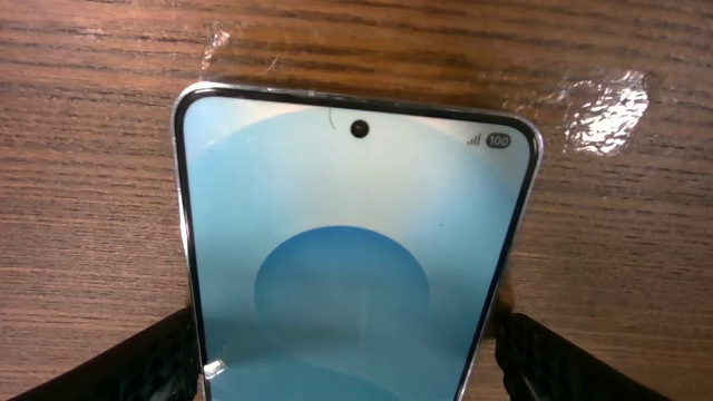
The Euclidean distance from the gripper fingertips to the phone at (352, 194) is 4.1 cm.
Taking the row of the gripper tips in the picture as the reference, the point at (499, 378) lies below it.
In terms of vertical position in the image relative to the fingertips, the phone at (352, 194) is further up.
